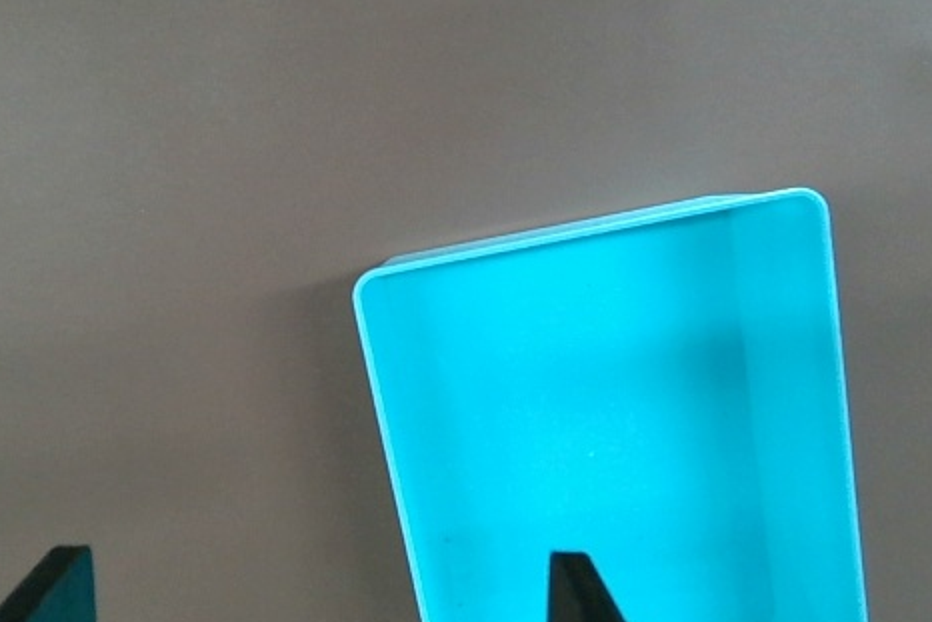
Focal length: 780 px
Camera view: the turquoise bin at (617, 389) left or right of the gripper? right
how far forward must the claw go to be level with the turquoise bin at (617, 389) 336 mm
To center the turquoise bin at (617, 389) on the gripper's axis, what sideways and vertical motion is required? 169 mm right, 46 mm down
